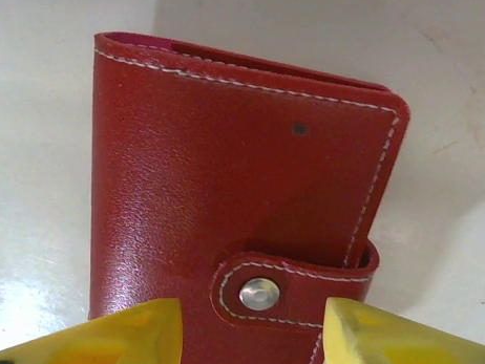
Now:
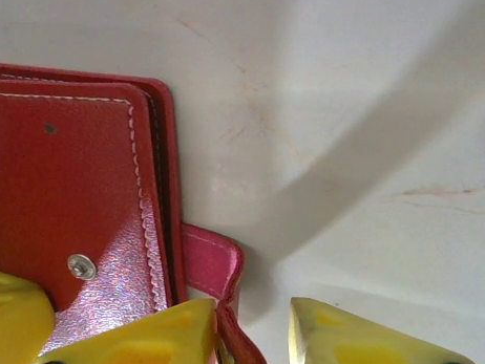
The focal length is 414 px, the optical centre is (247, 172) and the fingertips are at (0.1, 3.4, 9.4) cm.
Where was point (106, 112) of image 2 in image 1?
[369, 120]
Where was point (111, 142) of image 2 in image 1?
[361, 151]
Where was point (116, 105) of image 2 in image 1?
[381, 113]
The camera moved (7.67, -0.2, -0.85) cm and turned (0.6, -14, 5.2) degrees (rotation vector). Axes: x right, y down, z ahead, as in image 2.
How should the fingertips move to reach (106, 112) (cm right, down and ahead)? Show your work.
In image 1: (369, 120)
Lens distortion: small
Without the rotation = (369, 120) rotated by (-0.6, 14, -5.2) degrees = (484, 102)
Disparity in x = 484 − 106 = 378 px
Pixels from centre = 484 − 247 = 237 px
Depth = (focal length × move right − pixels from centre × move ahead) / disparity = (414 × 7.67 − 237 × (-0.85)) / 378 = (3175.38 − (-201.45)) / 378 = 3376.83 / 378 = 8.9 cm
Right of the camera = (x − centre x) × depth / focal length = (106 − 247) × 8.9 / 414 = -3.0 cm
Down from the camera = (y − centre y) × depth / focal length = (112 − 172) × 8.9 / 414 = -1.3 cm
Offset = (right, down, depth) − fingertips = (-3.0, -1.3, 8.9) − (0.1, 3.4, 9.4) = (-3.1, -4.7, -0.5) cm
Between the fingers? no
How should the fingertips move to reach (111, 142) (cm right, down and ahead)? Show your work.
In image 1: (361, 151)
Lens distortion: small
Without the rotation = (361, 151) rotated by (-0.6, 14, -5.2) degrees = (477, 137)
Disparity in x = 477 − 111 = 366 px
Pixels from centre = 477 − 247 = 230 px
Depth = (focal length × move right − pixels from centre × move ahead) / disparity = (414 × 7.67 − 230 × (-0.85)) / 366 = (3175.38 − (-195.5)) / 366 = 3370.88 / 366 = 9.2 cm
Right of the camera = (x − centre x) × depth / focal length = (111 − 247) × 9.2 / 414 = -3.0 cm
Down from the camera = (y − centre y) × depth / focal length = (142 − 172) × 9.2 / 414 = -0.7 cm
Offset = (right, down, depth) − fingertips = (-3.0, -0.7, 9.2) − (0.1, 3.4, 9.4) = (-3.1, -4.1, -0.2) cm
Between the fingers? no
